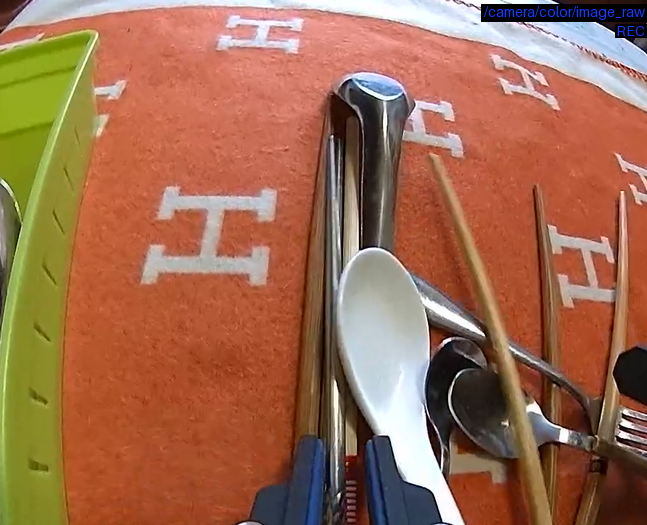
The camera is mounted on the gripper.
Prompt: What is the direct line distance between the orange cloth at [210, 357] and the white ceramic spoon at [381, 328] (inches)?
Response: 2.3

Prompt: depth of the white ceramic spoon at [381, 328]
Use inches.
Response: 5.5

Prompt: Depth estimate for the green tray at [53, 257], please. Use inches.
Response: 5.0

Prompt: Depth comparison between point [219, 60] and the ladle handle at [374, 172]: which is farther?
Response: point [219, 60]

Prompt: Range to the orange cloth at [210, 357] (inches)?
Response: 5.5

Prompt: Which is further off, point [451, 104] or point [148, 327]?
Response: point [451, 104]

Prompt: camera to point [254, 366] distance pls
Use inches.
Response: 5.5

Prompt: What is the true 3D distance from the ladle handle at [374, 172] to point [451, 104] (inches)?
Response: 3.6

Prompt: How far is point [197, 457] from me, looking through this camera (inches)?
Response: 4.8

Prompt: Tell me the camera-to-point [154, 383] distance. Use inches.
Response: 5.2

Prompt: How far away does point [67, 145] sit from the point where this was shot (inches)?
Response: 5.3

